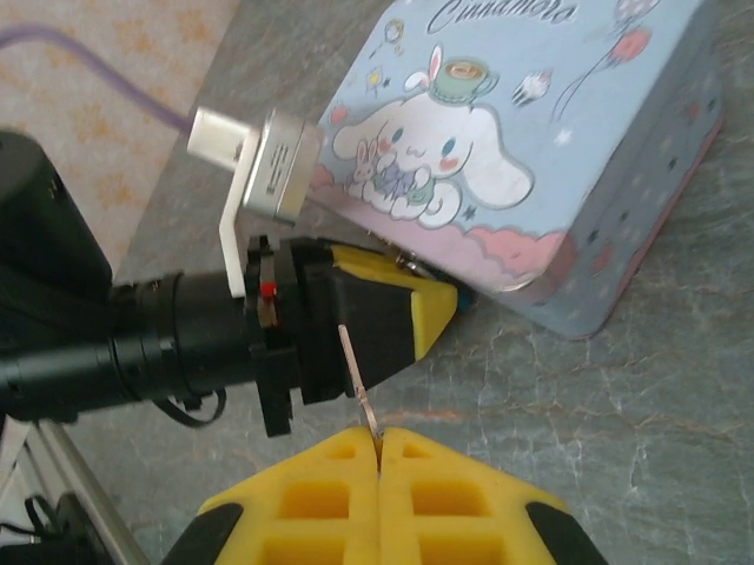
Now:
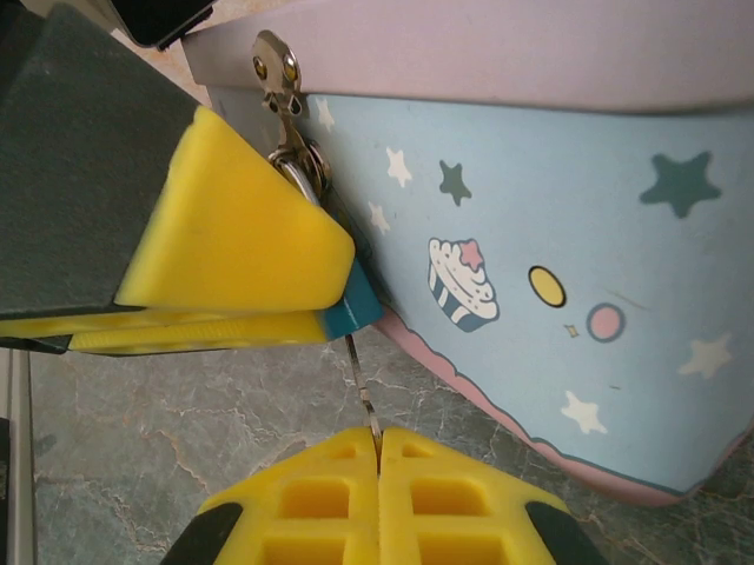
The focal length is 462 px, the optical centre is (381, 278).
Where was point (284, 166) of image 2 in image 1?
moved
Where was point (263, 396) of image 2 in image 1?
hidden
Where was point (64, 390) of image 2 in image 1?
[121, 451]
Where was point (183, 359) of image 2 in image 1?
[229, 393]
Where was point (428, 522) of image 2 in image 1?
on the gripper
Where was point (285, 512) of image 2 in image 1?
on the gripper
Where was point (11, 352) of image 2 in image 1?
[43, 437]
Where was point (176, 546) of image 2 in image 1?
on the gripper
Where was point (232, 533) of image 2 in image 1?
on the gripper
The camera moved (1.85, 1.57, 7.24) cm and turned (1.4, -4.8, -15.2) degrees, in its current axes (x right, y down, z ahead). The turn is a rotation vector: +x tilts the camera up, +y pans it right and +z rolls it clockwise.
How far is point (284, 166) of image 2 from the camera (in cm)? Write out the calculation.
Match in image 1: it moved, so can't triangulate
Estimated depth ≈ 9.8 cm
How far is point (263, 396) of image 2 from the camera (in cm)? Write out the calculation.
Match in image 1: hidden, so can't triangulate
Estimated depth ≈ 23.3 cm
